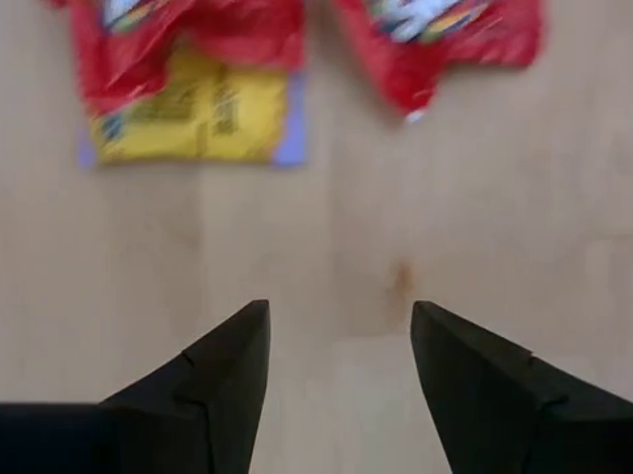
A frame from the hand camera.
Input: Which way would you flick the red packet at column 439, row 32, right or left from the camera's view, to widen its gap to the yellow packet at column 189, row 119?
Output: right
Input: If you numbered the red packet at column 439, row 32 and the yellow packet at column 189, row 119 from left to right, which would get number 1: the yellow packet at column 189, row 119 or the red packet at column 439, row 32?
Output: the yellow packet
